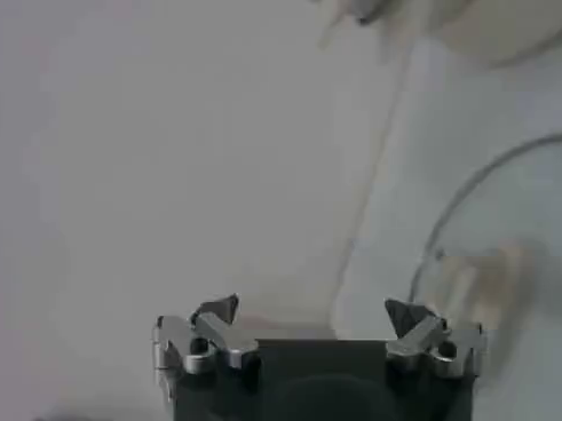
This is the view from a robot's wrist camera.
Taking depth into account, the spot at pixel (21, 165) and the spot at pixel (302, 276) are 49 centimeters apart.
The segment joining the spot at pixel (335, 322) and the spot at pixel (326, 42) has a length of 48 centimeters.
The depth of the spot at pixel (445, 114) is 45 centimeters.
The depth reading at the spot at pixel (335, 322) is 67 centimeters.
